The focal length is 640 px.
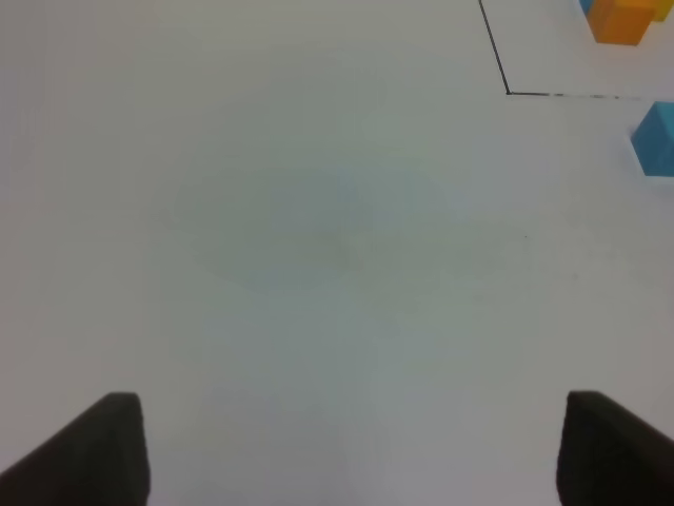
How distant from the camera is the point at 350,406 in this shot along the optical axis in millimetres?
359

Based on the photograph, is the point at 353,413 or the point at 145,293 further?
the point at 145,293

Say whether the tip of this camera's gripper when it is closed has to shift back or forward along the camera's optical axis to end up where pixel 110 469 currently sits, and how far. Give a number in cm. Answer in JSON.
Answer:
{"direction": "back", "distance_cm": 2.0}

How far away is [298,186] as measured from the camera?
1.446 feet

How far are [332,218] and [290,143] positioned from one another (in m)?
0.072

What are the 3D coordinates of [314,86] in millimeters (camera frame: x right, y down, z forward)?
(-22, -132, 496)

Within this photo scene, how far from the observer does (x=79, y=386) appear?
34.8 centimetres

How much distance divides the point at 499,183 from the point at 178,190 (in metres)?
0.226

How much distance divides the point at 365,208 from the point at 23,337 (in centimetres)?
22.3

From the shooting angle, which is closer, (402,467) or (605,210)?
(402,467)

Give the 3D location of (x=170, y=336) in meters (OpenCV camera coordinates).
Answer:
(-0.100, 0.046, 0.370)

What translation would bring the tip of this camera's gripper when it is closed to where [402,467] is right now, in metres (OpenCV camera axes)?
(0.029, 0.082, 0.220)

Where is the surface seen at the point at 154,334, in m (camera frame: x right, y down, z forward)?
(-0.109, 0.045, 0.369)

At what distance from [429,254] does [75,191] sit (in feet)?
0.768

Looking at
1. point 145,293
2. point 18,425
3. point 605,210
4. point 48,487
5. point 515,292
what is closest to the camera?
point 48,487

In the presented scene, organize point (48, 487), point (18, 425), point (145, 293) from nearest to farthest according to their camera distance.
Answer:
point (48, 487)
point (18, 425)
point (145, 293)

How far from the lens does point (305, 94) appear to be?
0.491 metres

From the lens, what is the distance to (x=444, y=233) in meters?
0.432

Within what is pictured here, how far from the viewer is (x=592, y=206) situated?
0.460m

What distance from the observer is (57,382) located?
1.142ft

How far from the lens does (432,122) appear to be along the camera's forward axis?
489 mm

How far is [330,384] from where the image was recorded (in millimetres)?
365

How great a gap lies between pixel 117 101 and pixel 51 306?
168 millimetres

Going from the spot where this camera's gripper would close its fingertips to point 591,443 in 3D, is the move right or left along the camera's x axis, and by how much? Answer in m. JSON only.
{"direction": "right", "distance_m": 0.039}

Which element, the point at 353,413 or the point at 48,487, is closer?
the point at 48,487

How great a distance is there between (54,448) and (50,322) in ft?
0.974

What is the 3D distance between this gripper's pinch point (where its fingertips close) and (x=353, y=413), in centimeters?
24.0
